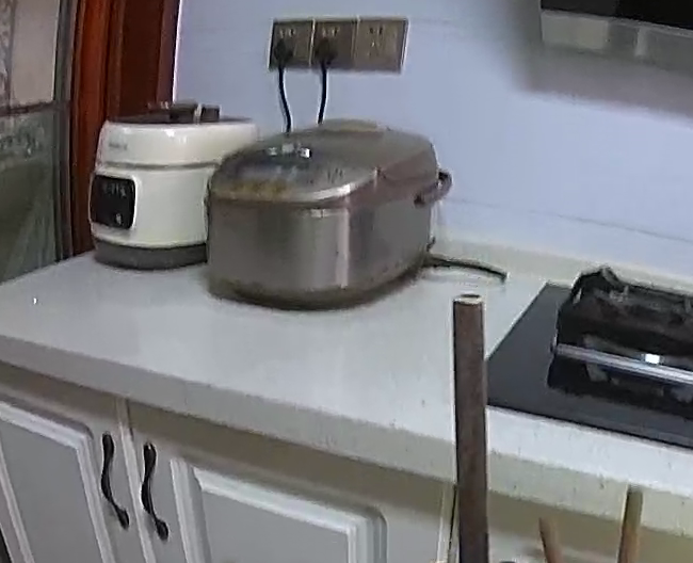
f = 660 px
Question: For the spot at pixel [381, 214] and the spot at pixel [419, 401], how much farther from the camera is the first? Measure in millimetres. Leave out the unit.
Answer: 240

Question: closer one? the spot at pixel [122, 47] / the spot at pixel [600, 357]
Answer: spot at pixel [600, 357]

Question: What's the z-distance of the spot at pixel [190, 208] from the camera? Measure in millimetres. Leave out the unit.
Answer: 962

